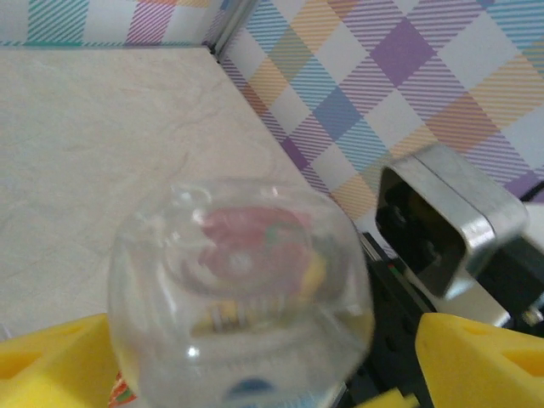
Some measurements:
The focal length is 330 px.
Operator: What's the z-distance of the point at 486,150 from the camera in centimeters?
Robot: 60.0 cm
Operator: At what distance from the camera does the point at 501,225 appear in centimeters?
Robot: 9.5 cm
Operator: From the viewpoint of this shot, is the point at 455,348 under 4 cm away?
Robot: nope
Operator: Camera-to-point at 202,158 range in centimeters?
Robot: 61.0 cm
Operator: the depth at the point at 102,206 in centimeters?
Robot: 45.9 cm
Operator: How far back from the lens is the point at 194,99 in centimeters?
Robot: 67.6 cm
